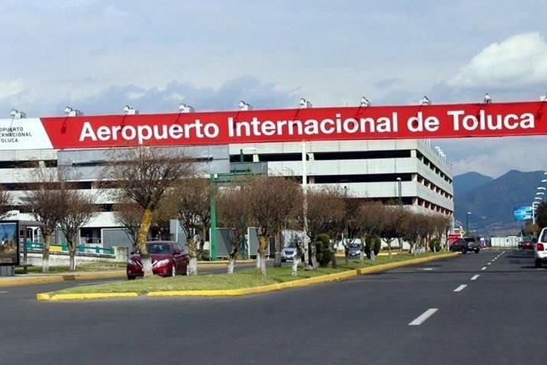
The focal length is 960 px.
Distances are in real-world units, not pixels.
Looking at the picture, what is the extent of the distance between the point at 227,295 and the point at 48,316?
24.1 ft

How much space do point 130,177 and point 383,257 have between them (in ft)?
129

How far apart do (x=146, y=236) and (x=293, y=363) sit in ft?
73.8

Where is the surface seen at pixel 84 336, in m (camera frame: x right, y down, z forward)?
(-3.19, 2.60, 16.18)

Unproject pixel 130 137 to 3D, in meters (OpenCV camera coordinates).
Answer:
(-5.02, -1.56, 33.43)

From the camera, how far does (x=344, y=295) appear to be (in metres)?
26.0

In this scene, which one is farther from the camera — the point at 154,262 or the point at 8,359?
the point at 154,262

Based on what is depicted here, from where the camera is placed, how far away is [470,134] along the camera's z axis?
3227cm

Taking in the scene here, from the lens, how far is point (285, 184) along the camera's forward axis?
128ft

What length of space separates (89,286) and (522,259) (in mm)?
43242

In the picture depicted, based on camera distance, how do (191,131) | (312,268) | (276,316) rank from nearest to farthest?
(276,316)
(191,131)
(312,268)

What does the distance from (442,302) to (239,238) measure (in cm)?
2092

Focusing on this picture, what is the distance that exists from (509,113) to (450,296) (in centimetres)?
977

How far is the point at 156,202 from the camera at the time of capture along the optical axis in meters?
34.6

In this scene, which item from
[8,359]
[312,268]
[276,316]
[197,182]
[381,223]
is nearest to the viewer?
[8,359]

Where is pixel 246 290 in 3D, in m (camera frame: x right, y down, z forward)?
(-0.77, 3.13, 27.97)

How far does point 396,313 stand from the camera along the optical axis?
1935 centimetres

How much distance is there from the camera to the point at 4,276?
42335 millimetres

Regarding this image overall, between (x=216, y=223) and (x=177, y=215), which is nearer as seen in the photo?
(x=177, y=215)

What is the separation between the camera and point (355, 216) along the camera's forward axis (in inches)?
2128

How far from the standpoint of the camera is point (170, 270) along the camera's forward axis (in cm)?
3704

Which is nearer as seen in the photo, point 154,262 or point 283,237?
point 154,262

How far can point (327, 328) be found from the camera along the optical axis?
1649cm
